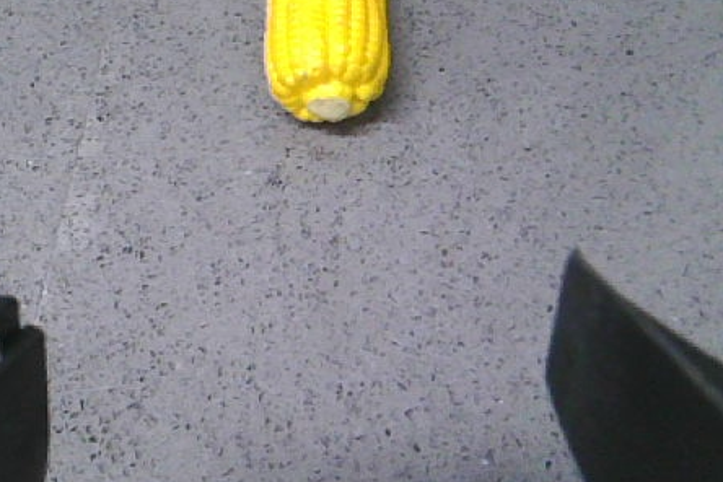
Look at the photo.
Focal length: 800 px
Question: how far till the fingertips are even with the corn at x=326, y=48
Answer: The corn at x=326, y=48 is 20.3 cm ahead.

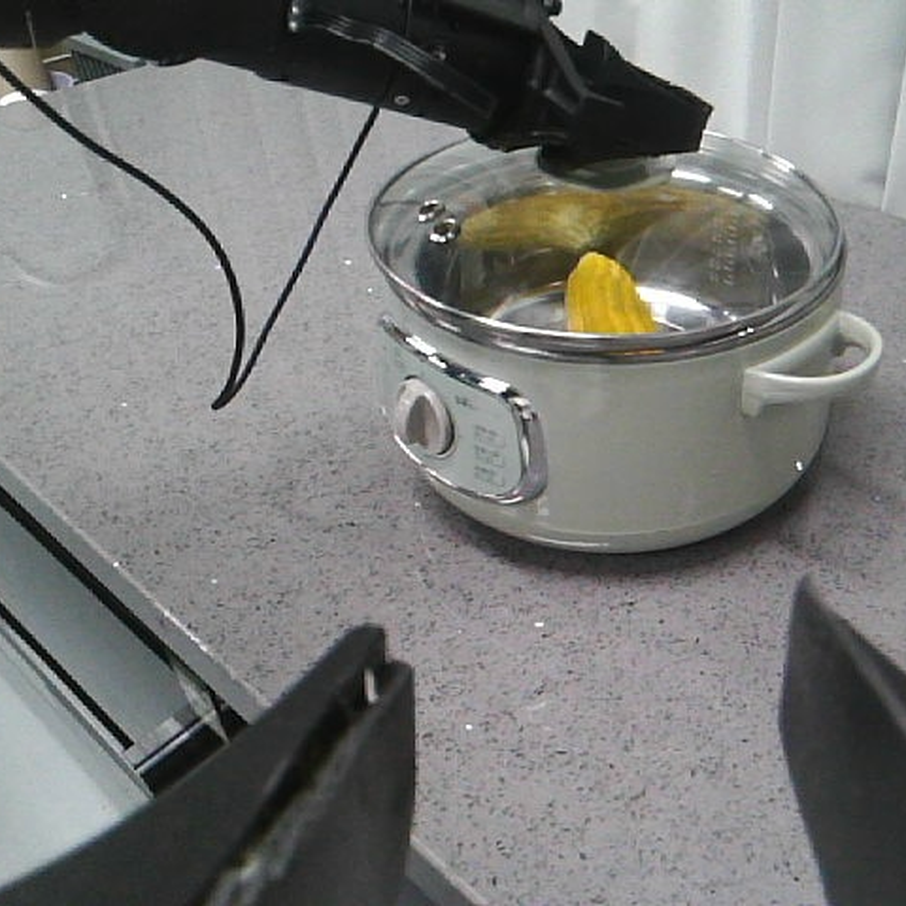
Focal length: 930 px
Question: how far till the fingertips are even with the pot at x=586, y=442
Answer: The pot at x=586, y=442 is 28.6 cm ahead.

